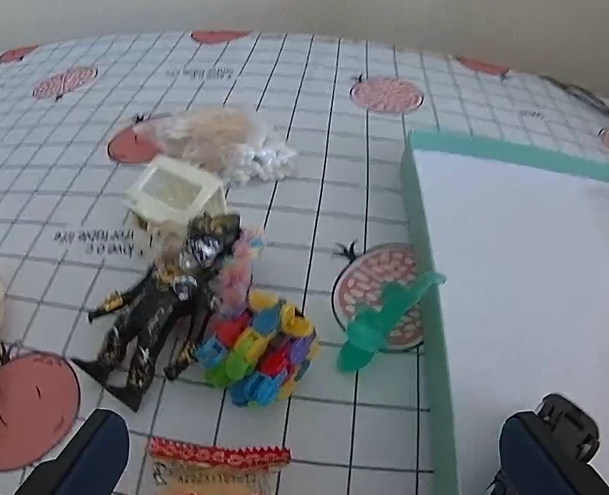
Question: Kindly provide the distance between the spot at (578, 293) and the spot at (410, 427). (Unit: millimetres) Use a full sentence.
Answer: The vector from the spot at (578, 293) to the spot at (410, 427) has a length of 139 mm.

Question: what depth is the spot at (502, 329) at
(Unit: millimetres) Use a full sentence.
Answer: The camera's distance to the spot at (502, 329) comes out to 210 mm.

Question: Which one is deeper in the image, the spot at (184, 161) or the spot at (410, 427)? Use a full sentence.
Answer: Of the spot at (410, 427) and the spot at (184, 161), the one sitting further away is the spot at (184, 161).

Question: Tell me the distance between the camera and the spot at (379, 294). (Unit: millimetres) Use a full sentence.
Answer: Relative to the camera, the spot at (379, 294) sits at a depth of 226 mm.

